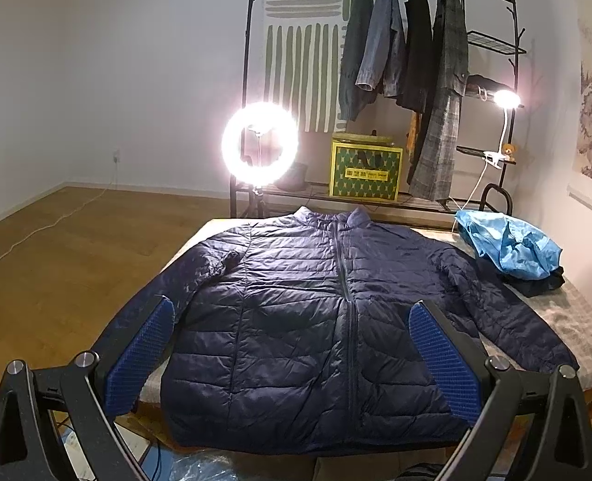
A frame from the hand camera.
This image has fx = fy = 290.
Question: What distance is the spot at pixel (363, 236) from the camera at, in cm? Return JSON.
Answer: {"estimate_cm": 80.3}

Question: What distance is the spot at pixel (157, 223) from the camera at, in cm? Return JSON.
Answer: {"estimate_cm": 162.8}

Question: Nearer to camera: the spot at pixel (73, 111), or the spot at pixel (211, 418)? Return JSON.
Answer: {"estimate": "spot at pixel (211, 418)"}

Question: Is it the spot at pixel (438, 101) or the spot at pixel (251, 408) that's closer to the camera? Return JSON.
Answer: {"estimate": "spot at pixel (251, 408)"}

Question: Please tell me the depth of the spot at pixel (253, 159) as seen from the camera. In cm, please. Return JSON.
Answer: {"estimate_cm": 99.0}

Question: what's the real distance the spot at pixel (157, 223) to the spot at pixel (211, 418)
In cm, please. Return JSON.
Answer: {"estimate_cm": 151.4}

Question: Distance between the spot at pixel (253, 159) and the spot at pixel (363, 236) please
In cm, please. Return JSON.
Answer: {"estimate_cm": 47.8}

